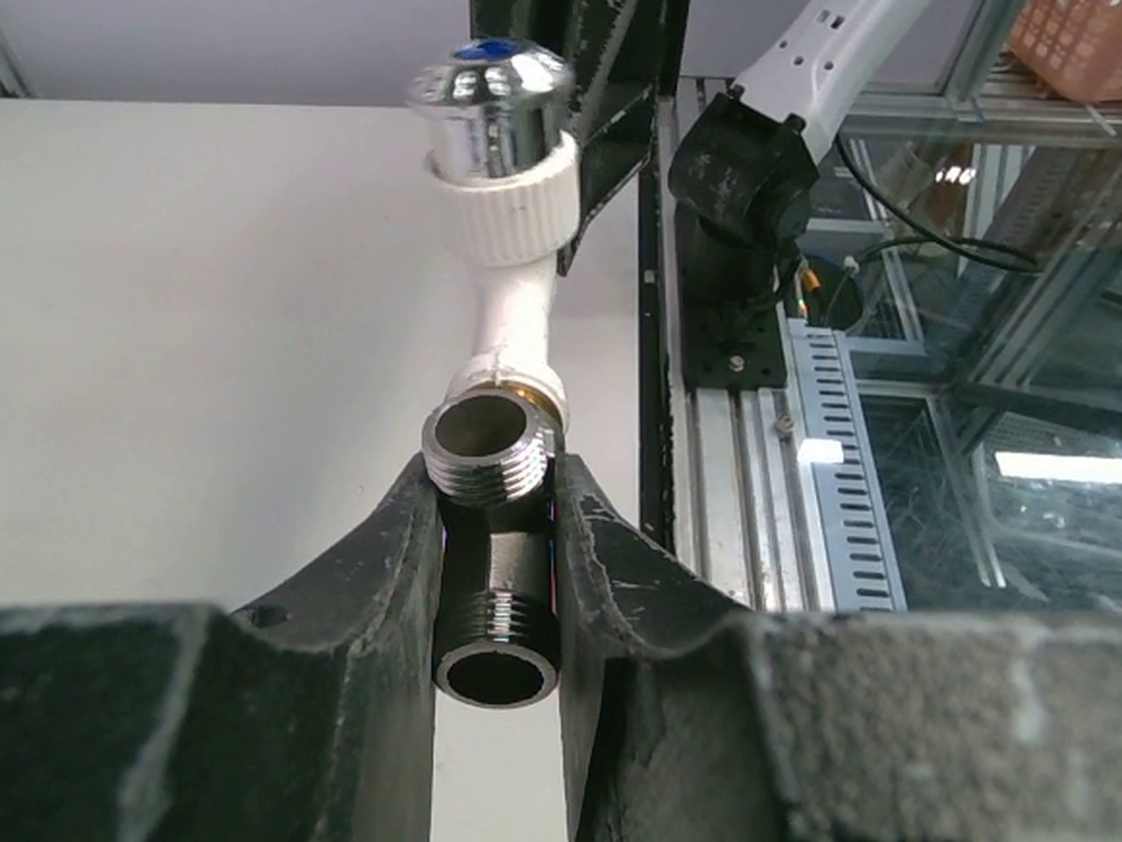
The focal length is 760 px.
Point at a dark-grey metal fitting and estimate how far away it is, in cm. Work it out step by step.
Pixel: (484, 438)
Endpoints: (485, 389), (498, 706)
Apparent size = √((498 - 485)² + (706 - 389)²) = 317 px
Actual size ≈ 5.5 cm
Depth = focal length · actual size / apparent size = 760 · 5.5 / 317 = 13.2 cm
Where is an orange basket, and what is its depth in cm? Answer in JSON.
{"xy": [1068, 30], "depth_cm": 70.3}
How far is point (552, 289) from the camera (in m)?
0.196
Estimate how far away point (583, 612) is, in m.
0.085
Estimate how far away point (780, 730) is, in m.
0.038
